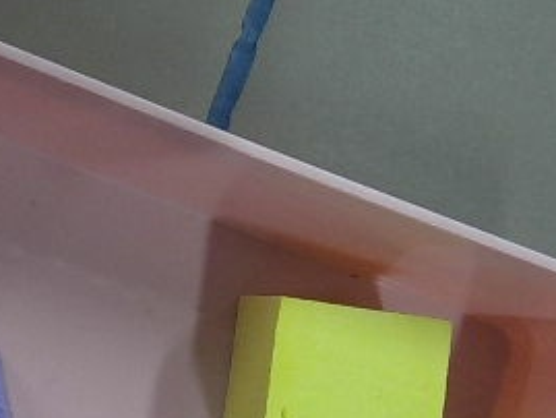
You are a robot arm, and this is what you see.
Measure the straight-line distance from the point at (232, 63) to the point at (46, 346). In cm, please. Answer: My estimate is 13.7cm.
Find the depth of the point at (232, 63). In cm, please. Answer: Estimated at 39.5cm.
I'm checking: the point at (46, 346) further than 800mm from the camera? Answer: no
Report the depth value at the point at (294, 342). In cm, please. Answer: Depth: 32.9cm.
